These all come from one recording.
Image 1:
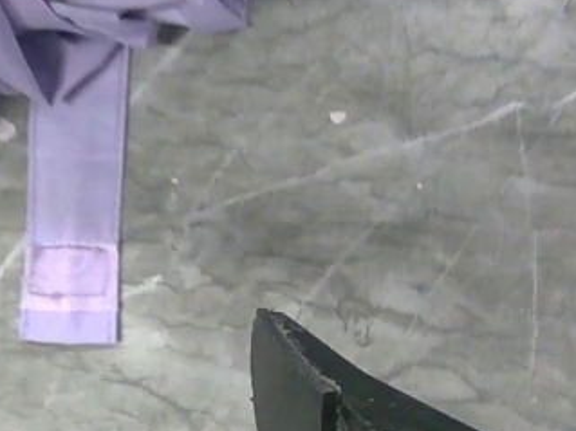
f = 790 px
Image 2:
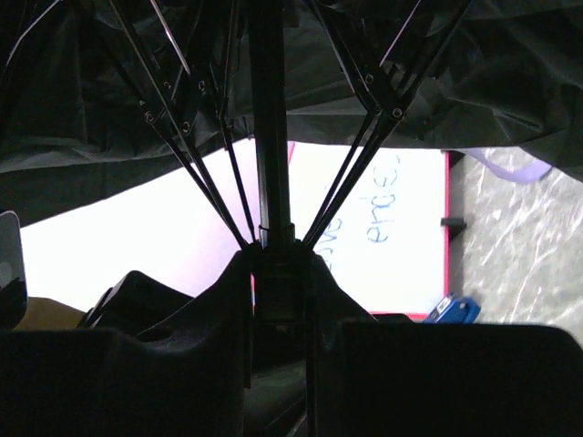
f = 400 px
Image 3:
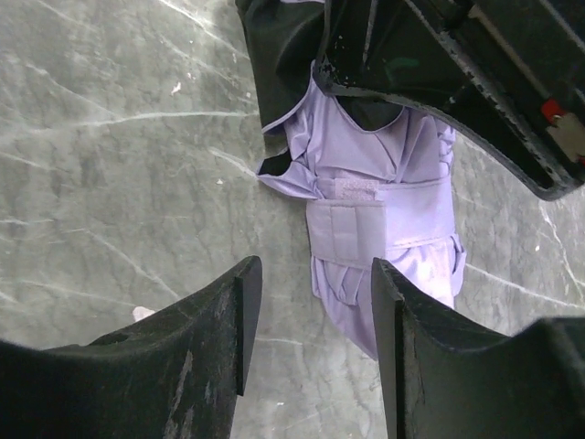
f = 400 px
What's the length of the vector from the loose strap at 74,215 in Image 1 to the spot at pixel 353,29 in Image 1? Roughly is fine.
9 cm.
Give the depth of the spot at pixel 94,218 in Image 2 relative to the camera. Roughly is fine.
71 cm.
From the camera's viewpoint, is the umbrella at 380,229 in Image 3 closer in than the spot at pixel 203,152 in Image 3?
Yes.
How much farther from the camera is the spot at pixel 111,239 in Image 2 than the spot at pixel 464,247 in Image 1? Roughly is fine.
49 cm.
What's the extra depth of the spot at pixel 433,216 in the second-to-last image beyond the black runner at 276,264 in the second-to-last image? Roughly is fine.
46 cm.
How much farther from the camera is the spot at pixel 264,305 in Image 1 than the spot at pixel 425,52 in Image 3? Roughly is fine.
10 cm.
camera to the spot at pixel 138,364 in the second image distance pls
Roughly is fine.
4 cm.
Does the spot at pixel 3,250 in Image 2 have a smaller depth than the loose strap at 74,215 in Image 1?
Yes.
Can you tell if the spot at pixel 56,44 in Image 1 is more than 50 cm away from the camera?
No.
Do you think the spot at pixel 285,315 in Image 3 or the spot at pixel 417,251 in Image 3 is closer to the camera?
The spot at pixel 417,251 in Image 3.
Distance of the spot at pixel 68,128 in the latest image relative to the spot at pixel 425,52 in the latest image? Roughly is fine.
14 cm.
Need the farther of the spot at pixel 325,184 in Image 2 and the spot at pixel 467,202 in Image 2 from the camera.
The spot at pixel 325,184 in Image 2.
